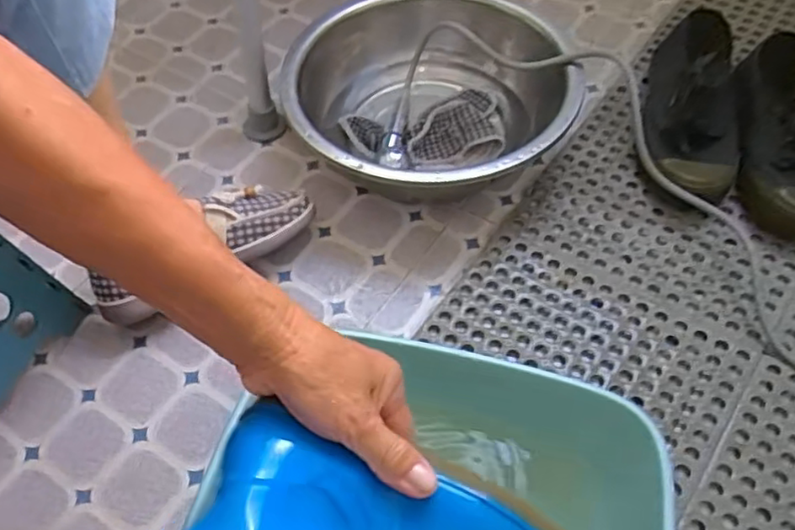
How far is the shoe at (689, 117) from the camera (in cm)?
70.5
